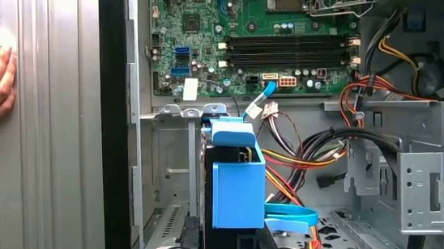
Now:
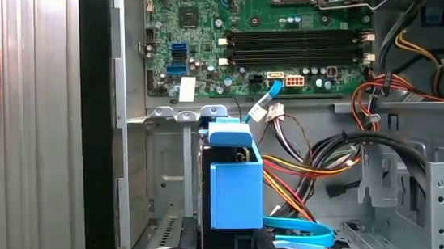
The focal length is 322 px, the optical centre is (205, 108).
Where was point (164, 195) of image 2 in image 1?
[168, 186]
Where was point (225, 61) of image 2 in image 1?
[224, 64]
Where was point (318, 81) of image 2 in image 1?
[309, 81]
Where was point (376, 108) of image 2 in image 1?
[361, 107]
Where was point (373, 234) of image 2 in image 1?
[358, 221]
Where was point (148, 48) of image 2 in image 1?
[154, 51]
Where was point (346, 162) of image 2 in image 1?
[333, 155]
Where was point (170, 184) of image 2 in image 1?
[174, 176]
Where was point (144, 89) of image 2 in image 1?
[150, 89]
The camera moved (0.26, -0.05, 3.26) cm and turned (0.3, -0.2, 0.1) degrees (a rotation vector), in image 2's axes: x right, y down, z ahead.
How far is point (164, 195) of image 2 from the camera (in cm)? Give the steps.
Same point in image 1: (168, 186)
Lens distortion: small
Without the rotation = (168, 186) rotated by (-0.3, 0.2, -0.1) degrees = (169, 188)
Parallax in y = 188 - 195 = -7 px, too small to triangulate
Estimated depth ≈ 36.7 cm
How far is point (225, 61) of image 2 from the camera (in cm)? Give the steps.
Same point in image 1: (224, 64)
Lens distortion: small
Without the rotation = (224, 64) rotated by (-0.3, 0.2, -0.1) degrees = (225, 66)
Parallax in y = 66 - 61 = 5 px, too small to triangulate
Estimated depth ≈ 33.9 cm
